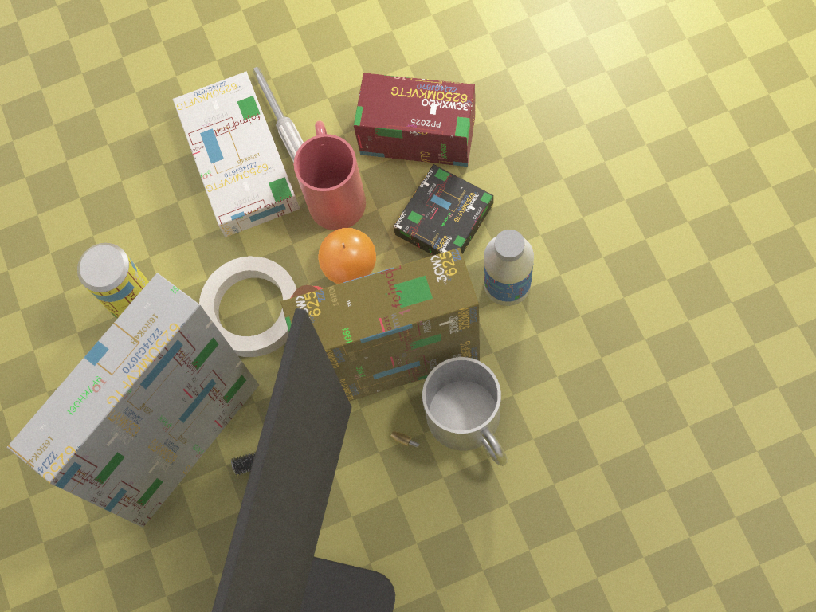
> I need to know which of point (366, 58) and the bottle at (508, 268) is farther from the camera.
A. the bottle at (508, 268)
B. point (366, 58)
B.
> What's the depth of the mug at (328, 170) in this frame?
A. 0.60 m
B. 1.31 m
B.
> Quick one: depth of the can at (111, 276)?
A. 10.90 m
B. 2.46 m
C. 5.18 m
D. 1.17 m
D.
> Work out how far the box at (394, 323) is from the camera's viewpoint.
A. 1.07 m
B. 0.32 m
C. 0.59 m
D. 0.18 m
A.
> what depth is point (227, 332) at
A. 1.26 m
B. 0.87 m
A.
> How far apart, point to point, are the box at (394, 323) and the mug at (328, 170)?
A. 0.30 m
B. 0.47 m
A.
